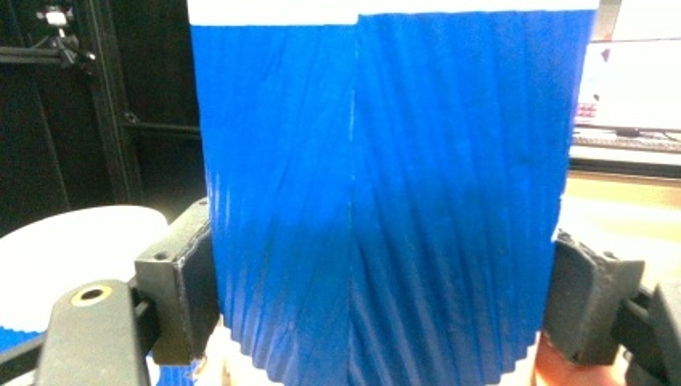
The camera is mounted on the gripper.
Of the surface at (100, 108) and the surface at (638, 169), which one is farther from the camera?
The surface at (100, 108), it's more distant.
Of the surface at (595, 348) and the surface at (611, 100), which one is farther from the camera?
The surface at (611, 100), it's more distant.
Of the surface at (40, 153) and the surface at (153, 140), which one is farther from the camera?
The surface at (153, 140), it's more distant.
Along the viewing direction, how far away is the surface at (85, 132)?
Looks like 1158 millimeters.
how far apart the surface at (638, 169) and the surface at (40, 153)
1701 millimeters
